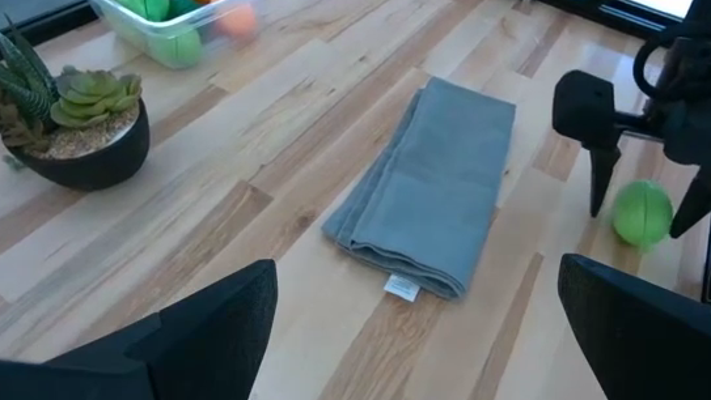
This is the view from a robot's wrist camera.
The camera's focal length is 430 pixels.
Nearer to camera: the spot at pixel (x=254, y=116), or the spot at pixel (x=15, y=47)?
spot at pixel (x=15, y=47)
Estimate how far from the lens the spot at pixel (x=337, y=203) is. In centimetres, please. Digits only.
39.2
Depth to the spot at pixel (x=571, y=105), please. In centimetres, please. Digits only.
32.2
